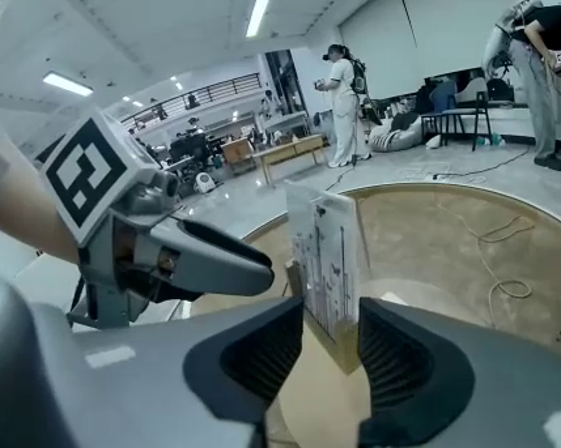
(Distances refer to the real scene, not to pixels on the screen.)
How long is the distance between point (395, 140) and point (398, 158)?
1.290ft

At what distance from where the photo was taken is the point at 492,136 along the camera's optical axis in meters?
1.164

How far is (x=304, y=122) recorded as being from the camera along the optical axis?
4775 millimetres

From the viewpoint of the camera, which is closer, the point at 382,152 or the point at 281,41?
the point at 382,152

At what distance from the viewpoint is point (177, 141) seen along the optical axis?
450.0cm

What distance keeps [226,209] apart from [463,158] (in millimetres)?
2542

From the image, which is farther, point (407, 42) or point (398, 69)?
point (398, 69)

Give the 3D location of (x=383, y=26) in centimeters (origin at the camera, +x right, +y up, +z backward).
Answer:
(138.8, 302.8, -184.6)

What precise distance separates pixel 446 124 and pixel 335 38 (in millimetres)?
2850

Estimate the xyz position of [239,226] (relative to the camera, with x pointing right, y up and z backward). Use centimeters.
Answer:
(-35.5, -2.5, -176.4)

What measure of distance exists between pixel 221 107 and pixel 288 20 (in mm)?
3364

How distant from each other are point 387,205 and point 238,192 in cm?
264.4

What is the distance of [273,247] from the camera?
0.436 metres

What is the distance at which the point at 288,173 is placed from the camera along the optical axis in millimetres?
2831

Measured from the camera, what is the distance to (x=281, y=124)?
466.3 centimetres

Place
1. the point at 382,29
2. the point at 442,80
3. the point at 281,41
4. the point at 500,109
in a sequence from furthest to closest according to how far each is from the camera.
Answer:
the point at 281,41 → the point at 382,29 → the point at 442,80 → the point at 500,109

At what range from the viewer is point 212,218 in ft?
7.463

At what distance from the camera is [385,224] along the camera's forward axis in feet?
1.391

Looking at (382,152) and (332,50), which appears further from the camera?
(382,152)

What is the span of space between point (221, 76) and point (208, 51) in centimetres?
228.1

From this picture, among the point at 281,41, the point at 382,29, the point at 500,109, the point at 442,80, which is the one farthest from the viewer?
the point at 281,41

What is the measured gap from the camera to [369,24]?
6.680ft

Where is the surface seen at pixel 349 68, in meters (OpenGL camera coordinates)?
(0.689, 1.739, -1.701)
